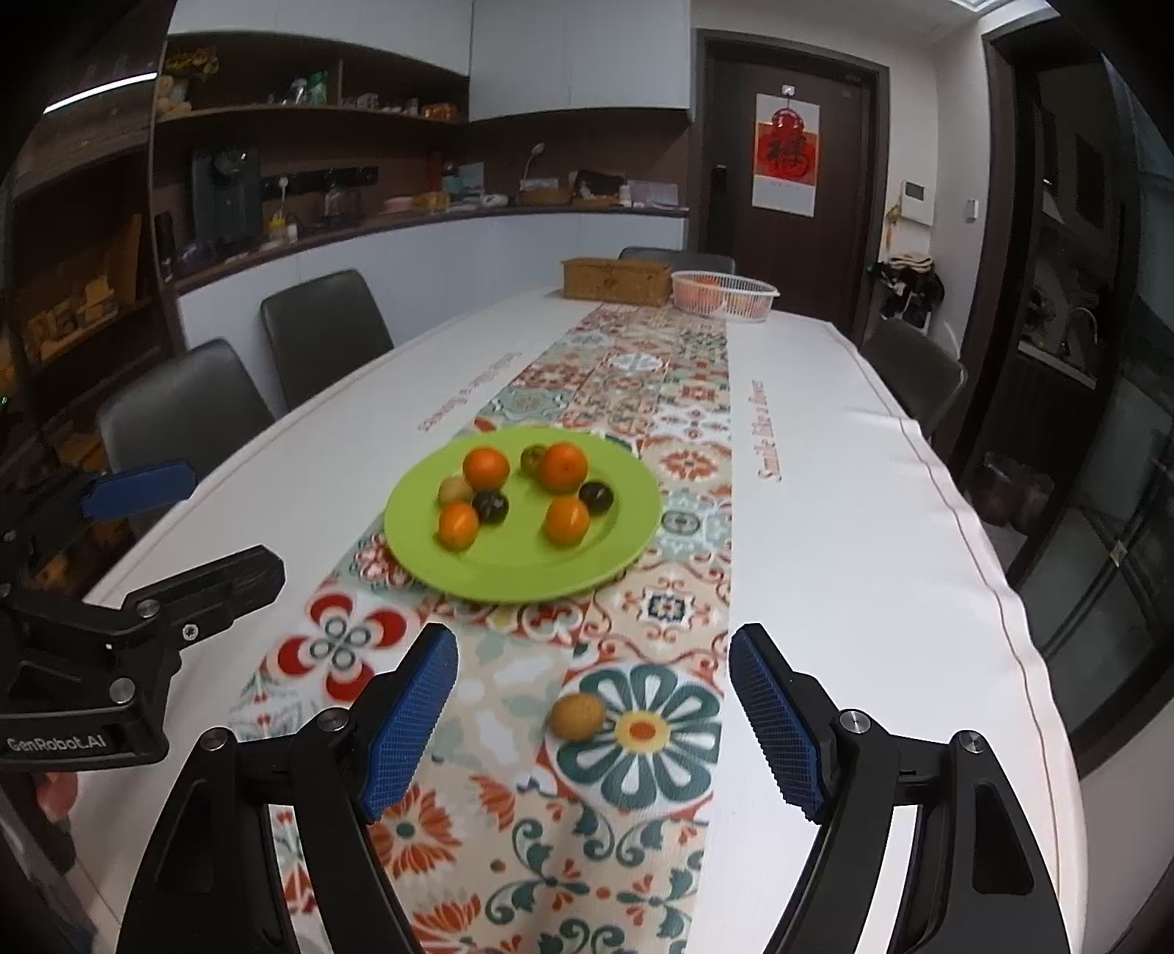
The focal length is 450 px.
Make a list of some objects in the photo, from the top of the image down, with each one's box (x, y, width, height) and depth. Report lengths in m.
white wall intercom: [900, 180, 34, 47]; 1.381 m
gray chair: [619, 247, 118, 28]; 1.187 m
brown woven box: [563, 258, 108, 48]; 0.971 m
gray chair: [260, 269, 133, 140]; 0.948 m
white plastic basket: [671, 271, 108, 51]; 0.915 m
patterned table runner: [229, 306, 503, 648]; 0.186 m
gray chair: [861, 318, 106, 119]; 0.555 m
green plate: [384, 426, 277, 177]; 0.315 m
orange fruit: [538, 442, 50, 52]; 0.356 m
orange fruit: [462, 447, 48, 44]; 0.358 m
brown round fruit: [437, 475, 37, 31]; 0.349 m
dark purple fruit: [578, 481, 36, 35]; 0.343 m
dark purple fruit: [471, 490, 38, 35]; 0.334 m
orange fruit: [544, 496, 47, 51]; 0.317 m
orange fruit: [438, 500, 42, 52]; 0.310 m
brown round fruit: [548, 692, 58, 50]; 0.205 m

